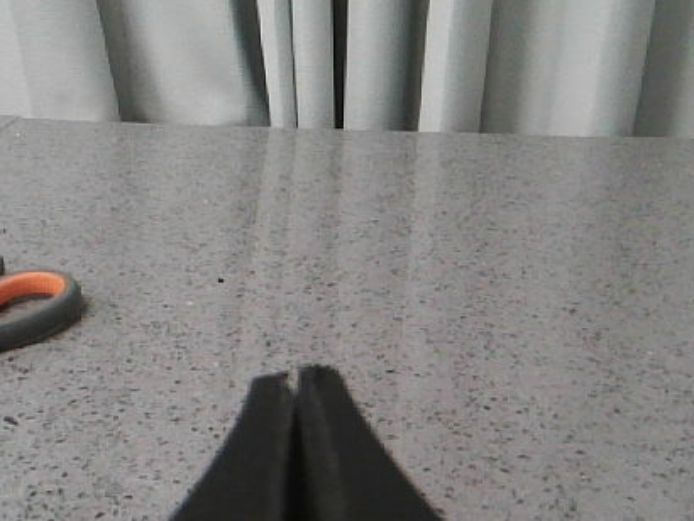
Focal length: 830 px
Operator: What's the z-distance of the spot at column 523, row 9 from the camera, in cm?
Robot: Close to 61.3 centimetres.
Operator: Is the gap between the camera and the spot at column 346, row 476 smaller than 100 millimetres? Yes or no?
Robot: yes
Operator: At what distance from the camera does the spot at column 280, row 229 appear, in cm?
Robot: I'd say 43.4 centimetres.
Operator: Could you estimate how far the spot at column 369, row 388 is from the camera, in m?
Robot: Somewhere near 0.305 metres.
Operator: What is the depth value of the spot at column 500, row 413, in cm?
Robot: About 29.5 centimetres from the camera.
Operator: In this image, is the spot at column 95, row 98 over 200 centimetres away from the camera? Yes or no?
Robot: no
